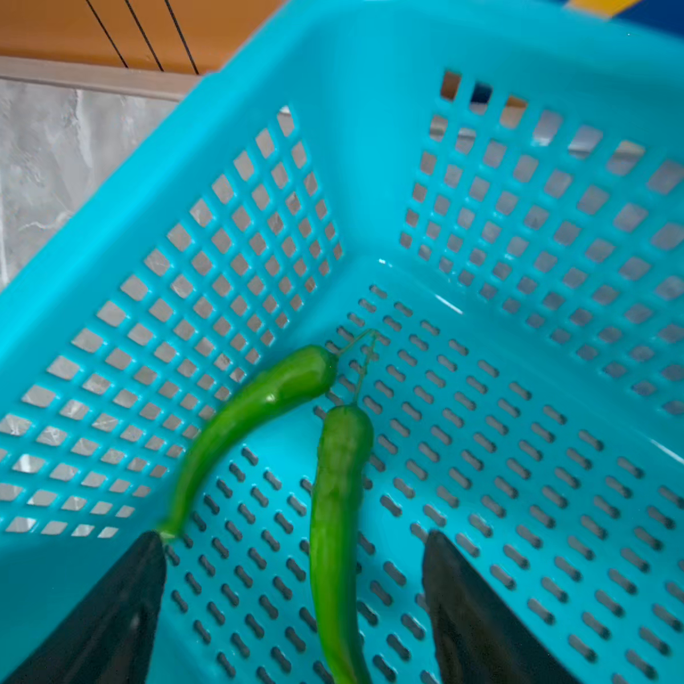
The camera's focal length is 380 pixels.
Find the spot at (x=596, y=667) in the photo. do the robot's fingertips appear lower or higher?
Higher
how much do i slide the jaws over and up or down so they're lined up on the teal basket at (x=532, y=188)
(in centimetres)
Right by 7.8 cm / up by 7.2 cm
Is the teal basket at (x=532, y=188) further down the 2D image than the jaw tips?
No
